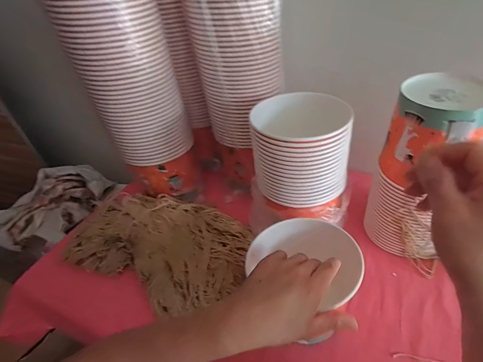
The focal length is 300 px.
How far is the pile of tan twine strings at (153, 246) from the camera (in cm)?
57.4
